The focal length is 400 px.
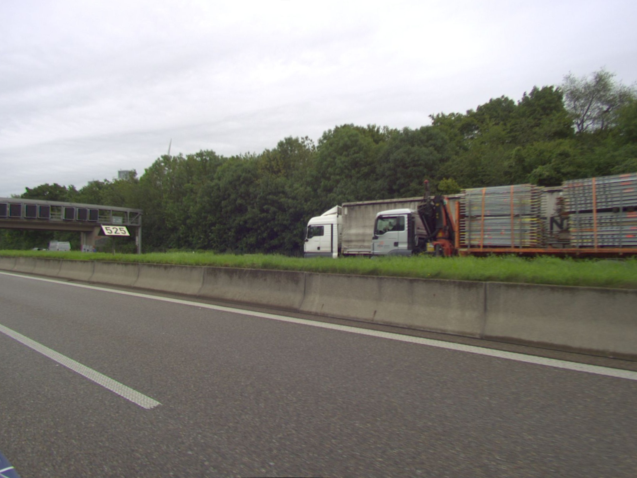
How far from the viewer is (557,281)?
5.76 m

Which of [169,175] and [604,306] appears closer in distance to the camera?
[604,306]

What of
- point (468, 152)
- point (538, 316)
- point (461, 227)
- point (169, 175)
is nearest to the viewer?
point (538, 316)

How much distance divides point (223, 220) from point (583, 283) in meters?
67.4

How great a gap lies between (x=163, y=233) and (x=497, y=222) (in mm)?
60887

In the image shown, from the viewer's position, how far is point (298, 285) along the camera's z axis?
8.31m

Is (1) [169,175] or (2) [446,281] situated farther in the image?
(1) [169,175]

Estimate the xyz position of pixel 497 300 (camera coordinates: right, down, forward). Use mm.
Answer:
(2615, 887, 6072)

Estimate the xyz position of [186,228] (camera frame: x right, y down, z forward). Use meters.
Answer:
(-21.62, -1.64, 63.12)

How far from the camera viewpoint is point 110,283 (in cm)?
1336

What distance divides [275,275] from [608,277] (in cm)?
572

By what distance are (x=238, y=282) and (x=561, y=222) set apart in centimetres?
1008

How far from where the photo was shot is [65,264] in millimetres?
16325

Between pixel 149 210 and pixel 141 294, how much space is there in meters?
61.9

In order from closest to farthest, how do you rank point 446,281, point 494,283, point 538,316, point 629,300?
point 629,300 → point 538,316 → point 494,283 → point 446,281

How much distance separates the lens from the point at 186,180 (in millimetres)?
66295

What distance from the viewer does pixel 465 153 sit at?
41888 millimetres

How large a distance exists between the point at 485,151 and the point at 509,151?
10.6 ft

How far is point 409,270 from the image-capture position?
723 centimetres

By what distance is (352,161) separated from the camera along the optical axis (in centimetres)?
4494

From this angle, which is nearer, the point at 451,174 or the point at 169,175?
the point at 451,174

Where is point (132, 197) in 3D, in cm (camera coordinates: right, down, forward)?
(-3372, -729, 6958)

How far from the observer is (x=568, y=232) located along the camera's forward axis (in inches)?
501
